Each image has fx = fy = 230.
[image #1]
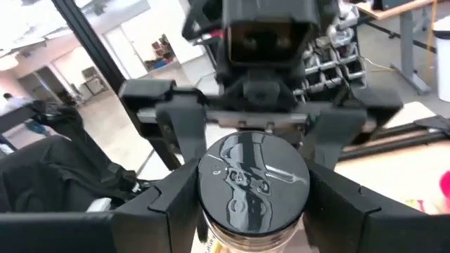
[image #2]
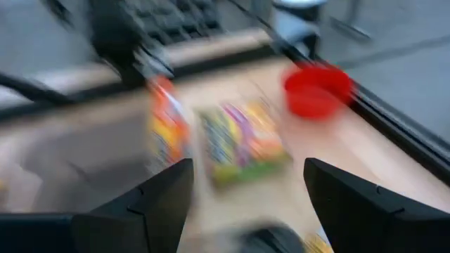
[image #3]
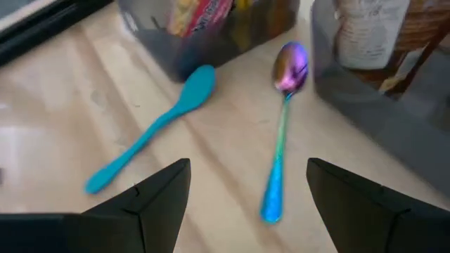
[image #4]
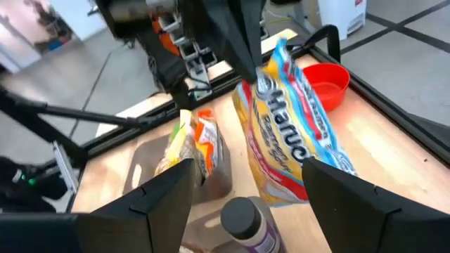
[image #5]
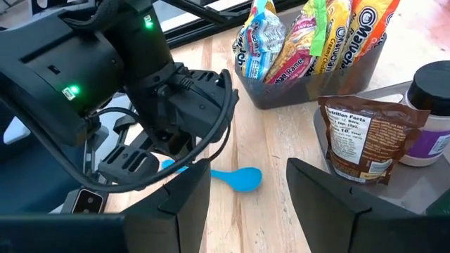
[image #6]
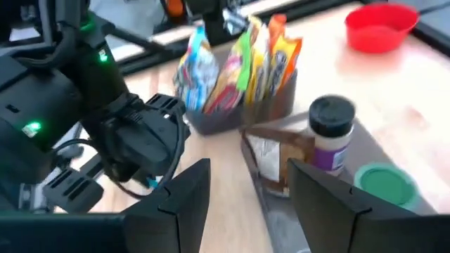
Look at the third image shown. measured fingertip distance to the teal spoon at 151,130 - 0.167 m
